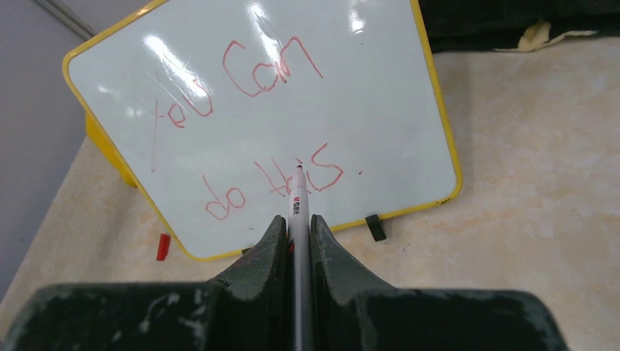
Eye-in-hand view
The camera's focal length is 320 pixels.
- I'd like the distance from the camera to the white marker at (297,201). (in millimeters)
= 155
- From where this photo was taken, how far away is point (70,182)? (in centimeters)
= 69.6
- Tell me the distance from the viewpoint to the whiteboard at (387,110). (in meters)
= 0.289
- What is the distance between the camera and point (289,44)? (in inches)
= 10.9
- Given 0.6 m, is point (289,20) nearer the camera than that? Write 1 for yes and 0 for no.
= 1
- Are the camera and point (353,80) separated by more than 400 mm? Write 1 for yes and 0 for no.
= 0
